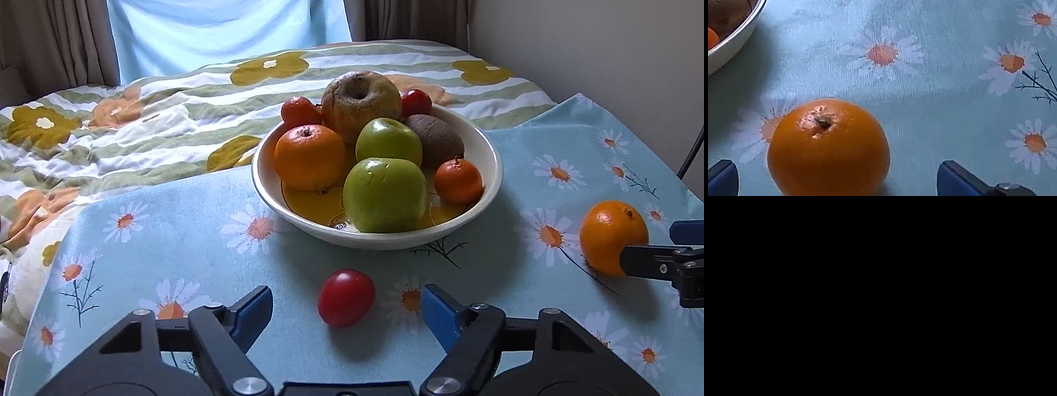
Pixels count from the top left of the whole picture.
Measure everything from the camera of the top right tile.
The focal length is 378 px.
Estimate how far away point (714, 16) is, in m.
0.277
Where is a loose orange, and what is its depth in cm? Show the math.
Pixel: (828, 163)
Edge pixels: (775, 183), (883, 129)
Size in pixels = sqrt((883 - 775)^2 + (183 - 129)^2) = 121 px
Actual size ≈ 5.7 cm
Depth = focal length * actual size / size in pixels = 378 * 5.7 / 121 = 17.8 cm
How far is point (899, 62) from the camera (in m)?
0.267
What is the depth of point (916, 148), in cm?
21.3
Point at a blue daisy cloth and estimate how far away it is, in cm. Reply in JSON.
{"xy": [931, 50], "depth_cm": 27.2}
